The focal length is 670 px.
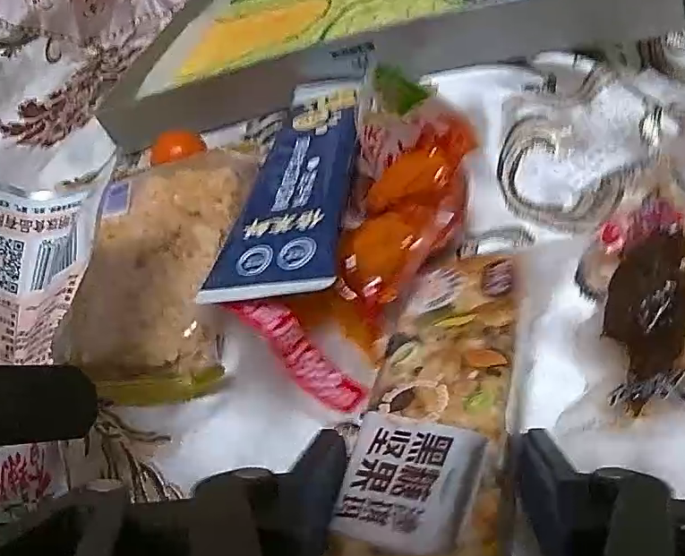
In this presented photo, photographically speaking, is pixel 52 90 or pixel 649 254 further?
pixel 52 90

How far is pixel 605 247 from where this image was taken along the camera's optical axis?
0.204 m

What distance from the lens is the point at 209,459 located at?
0.200 metres

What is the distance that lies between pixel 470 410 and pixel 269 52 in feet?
1.194

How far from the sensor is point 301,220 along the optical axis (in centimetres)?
23.5

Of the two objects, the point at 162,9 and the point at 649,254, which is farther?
the point at 162,9

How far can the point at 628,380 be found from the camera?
0.528 feet

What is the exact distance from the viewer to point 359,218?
234 millimetres

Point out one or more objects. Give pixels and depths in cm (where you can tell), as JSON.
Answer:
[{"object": "crumbly pack", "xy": [157, 276], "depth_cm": 25.2}, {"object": "dark wrapped snack", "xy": [650, 312], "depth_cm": 17.4}, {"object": "clear nut bar pack", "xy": [450, 358]}]

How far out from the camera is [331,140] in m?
0.266

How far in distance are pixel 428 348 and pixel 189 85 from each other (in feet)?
0.881

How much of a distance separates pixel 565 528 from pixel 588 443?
2.66 inches

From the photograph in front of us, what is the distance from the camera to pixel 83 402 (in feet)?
0.445

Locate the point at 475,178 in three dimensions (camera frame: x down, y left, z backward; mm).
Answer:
(-39, -51, -254)

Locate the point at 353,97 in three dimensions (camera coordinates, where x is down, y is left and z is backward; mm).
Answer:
(-80, -4, -292)

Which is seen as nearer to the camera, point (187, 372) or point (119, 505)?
point (119, 505)

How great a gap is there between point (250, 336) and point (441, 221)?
0.077m

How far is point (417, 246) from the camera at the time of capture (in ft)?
0.697
